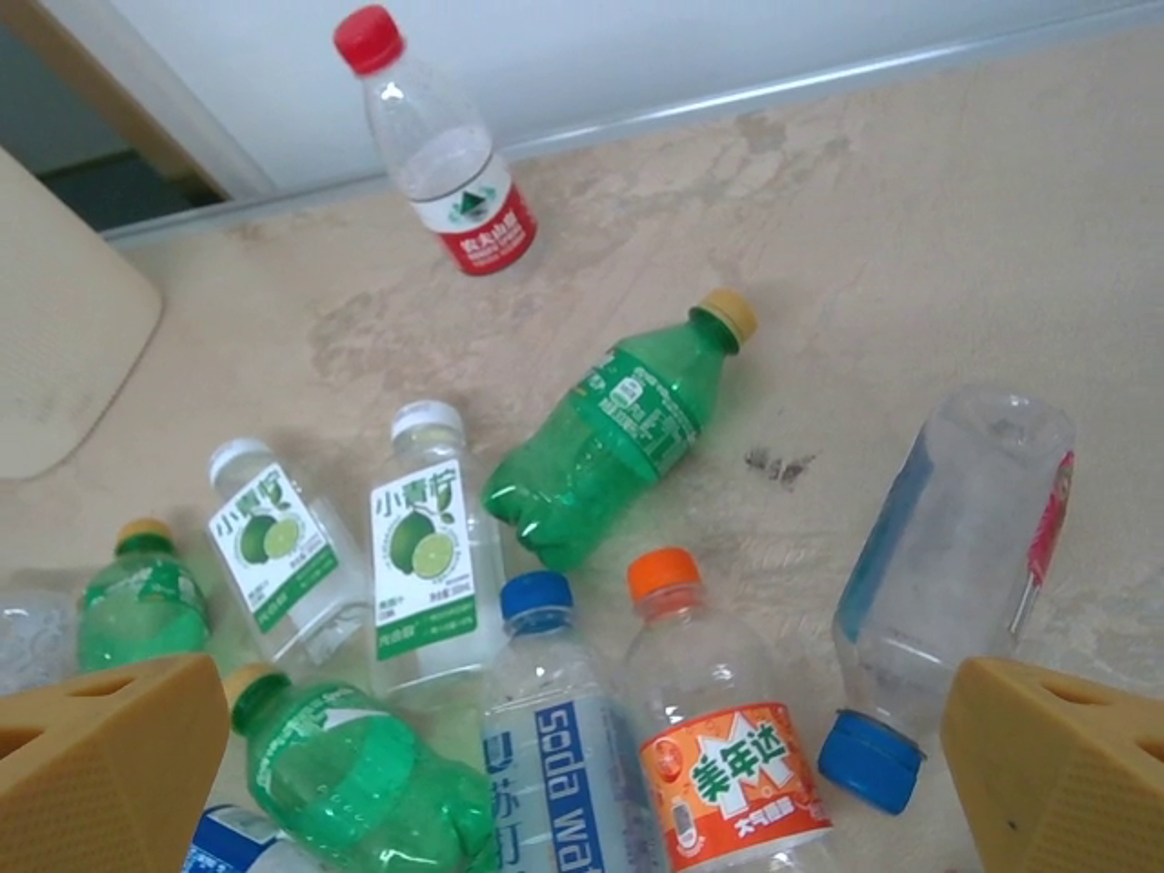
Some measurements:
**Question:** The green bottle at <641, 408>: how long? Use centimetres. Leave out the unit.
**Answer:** 15.8

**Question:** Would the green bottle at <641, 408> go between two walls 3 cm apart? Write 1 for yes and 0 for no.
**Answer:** 0

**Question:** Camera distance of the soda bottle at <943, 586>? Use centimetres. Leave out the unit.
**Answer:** 24.5

